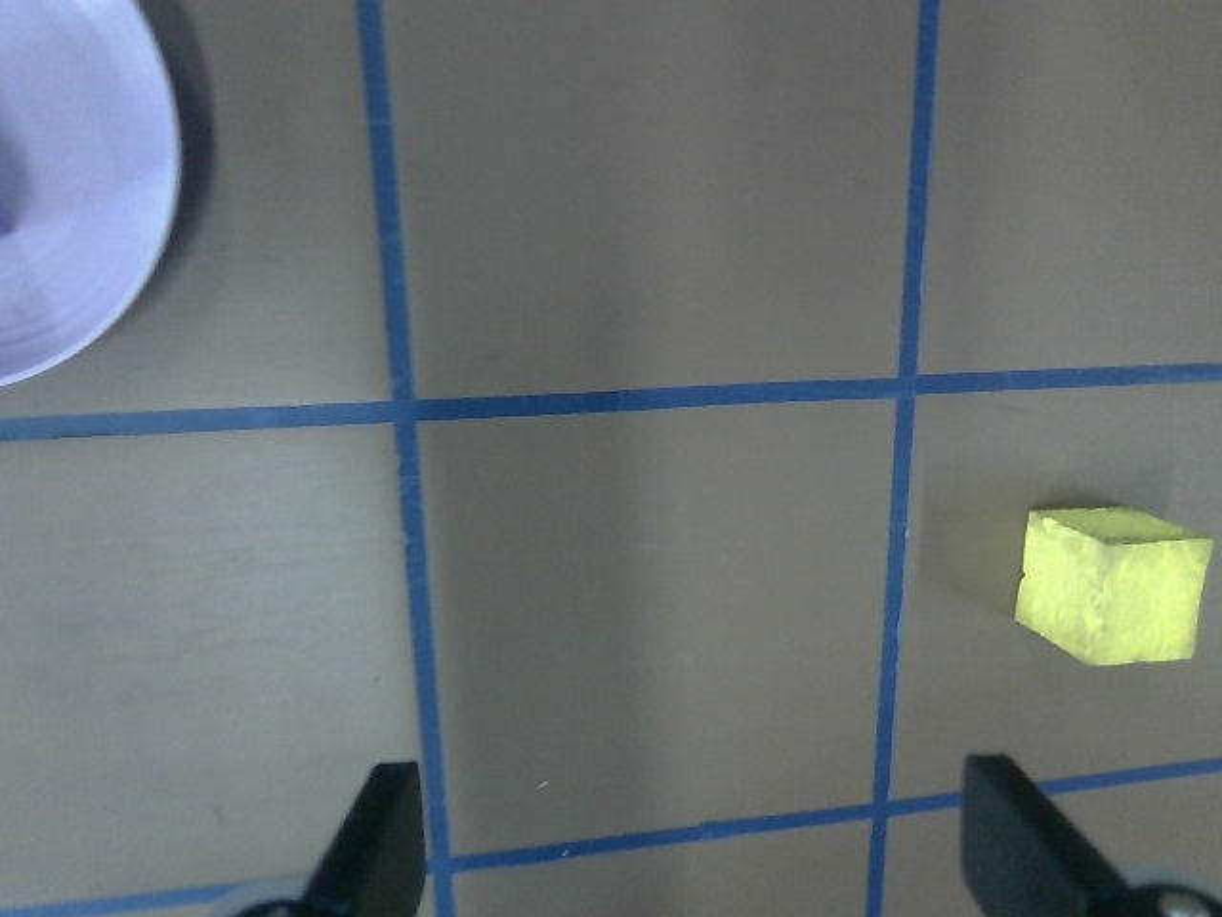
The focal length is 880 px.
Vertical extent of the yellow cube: 2.3 inches.
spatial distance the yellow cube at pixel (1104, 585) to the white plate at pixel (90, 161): 18.6 inches.
